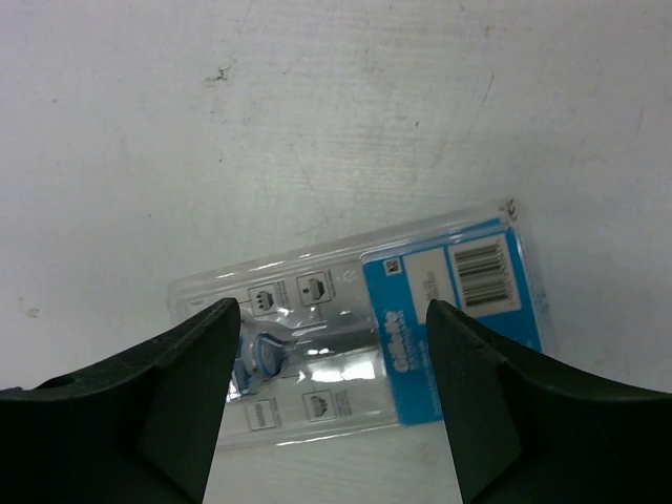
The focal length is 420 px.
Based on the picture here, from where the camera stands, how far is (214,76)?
8.81 inches

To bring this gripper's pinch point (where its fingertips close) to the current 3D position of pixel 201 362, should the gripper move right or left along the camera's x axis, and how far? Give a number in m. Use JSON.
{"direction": "left", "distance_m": 0.032}

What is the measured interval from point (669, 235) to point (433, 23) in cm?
14.7

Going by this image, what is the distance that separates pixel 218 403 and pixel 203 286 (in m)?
0.12

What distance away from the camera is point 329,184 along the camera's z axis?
21.4 centimetres

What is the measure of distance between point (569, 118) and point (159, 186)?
21.5cm

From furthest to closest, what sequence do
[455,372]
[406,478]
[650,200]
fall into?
[406,478]
[650,200]
[455,372]

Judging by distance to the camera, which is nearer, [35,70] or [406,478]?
[406,478]

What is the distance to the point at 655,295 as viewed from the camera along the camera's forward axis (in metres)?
0.19

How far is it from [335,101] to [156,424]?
0.17 meters

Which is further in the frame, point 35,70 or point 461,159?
point 35,70

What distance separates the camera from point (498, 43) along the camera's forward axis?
19.4 centimetres

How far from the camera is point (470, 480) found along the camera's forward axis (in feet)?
0.33

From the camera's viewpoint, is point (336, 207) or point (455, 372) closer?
point (455, 372)

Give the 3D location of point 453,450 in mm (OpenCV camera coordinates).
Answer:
(34, 57, 116)

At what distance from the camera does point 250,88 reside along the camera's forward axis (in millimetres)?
220

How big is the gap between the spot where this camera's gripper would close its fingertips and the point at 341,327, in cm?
7.1

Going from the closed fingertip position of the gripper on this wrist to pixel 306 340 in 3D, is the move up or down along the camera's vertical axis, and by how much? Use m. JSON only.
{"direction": "down", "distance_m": 0.029}

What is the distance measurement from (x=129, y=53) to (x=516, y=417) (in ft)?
0.86

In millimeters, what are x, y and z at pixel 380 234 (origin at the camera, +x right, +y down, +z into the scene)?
(24, -8, 210)

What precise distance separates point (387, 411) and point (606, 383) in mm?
154

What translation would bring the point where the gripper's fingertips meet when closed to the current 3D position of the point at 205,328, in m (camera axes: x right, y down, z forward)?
(-0.032, 0.002, -0.037)

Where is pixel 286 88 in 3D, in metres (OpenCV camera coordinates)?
(-0.025, -0.085, 0.216)

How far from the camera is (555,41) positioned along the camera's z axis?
0.19 m

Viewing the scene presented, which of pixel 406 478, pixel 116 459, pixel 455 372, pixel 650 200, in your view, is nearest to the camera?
pixel 116 459

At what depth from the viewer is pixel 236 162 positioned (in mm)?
224

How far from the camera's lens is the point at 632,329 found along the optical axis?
189 millimetres
